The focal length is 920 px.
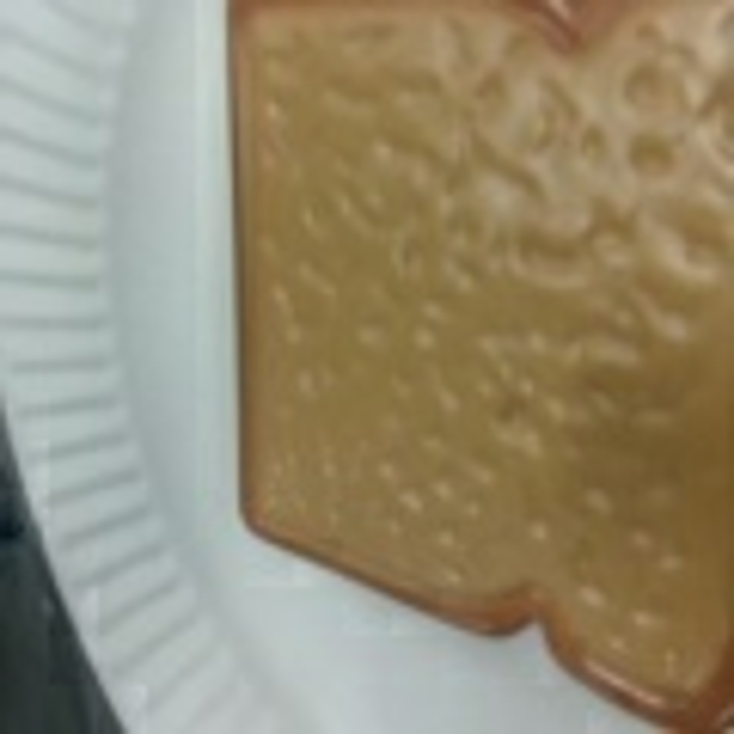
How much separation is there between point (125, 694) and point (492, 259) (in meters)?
0.123

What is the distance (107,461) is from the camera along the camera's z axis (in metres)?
0.183

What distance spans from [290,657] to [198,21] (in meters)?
0.111

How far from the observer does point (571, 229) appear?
0.336ft

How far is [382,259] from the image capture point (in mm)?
120

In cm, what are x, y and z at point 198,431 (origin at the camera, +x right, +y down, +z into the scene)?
(-3.8, 0.7, 17.8)

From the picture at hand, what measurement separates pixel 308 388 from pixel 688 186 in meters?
0.060

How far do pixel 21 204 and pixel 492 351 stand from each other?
0.349 feet

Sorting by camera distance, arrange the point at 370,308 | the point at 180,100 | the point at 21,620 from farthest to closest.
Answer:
the point at 21,620 > the point at 180,100 > the point at 370,308

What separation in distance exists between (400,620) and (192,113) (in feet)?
0.304

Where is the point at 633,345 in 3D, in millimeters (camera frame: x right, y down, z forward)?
(26, -5, 101)

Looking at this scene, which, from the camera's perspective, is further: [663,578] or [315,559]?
[315,559]

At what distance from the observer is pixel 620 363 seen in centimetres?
10.2

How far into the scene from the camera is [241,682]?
17.4 cm

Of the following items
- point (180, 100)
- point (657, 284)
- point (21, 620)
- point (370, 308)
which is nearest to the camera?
point (657, 284)

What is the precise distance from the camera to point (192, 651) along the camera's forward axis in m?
0.178

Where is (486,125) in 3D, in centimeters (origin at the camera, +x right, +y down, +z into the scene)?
(1.0, -3.1, 10.7)

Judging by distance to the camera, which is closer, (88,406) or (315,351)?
(315,351)

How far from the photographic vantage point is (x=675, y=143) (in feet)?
0.309

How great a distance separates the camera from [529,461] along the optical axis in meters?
0.112

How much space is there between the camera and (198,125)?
0.526 feet

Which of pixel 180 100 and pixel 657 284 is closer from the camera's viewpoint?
pixel 657 284
